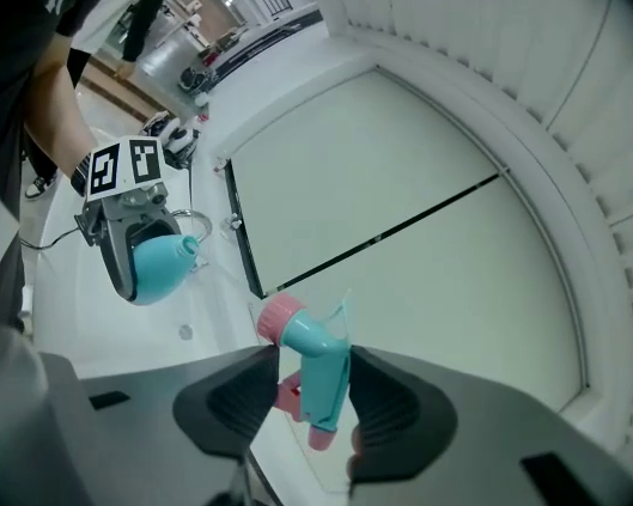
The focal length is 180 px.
Which has the lower depth value, point (434,231) or point (190,317)?
Point (190,317)
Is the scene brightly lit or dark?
Bright
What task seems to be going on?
Handling a spray bottle's parts
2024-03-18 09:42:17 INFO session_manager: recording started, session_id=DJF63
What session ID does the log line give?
The session ID in the log line is DJF63.
how far away is the point at pixel (440,264) from the camera in this shot
A rough figure will do.
95 centimeters
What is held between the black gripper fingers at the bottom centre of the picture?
A teal and pink spray nozzle
